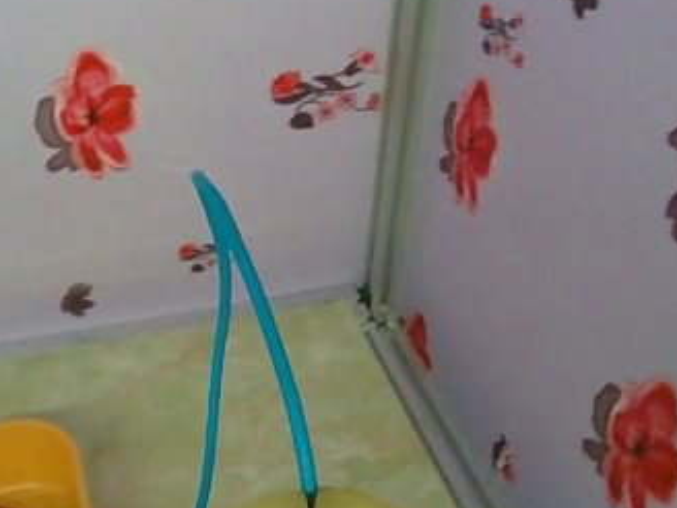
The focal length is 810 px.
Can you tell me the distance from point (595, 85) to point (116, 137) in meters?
0.400

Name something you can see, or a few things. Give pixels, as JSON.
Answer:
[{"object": "blue cable", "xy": [269, 325]}]

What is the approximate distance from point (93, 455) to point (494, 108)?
430mm

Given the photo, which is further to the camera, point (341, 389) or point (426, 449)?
point (341, 389)

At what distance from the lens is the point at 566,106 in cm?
54.9

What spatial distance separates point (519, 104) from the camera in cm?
60.1

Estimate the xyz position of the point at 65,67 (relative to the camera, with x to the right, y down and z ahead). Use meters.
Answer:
(-0.225, -0.153, 0.643)

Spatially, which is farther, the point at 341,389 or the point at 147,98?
the point at 341,389

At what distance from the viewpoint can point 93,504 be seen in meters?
0.625

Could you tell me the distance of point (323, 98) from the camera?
74.1cm

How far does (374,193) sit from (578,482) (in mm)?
343

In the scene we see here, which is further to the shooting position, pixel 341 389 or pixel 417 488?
pixel 341 389

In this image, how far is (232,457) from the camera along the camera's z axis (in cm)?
67.1

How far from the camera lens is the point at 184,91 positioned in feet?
2.267

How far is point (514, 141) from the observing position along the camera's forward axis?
0.616 m

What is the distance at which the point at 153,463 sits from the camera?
65.9cm

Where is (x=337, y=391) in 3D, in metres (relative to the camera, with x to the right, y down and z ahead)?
(-0.002, 0.124, 0.740)

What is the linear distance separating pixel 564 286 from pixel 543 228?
45 mm
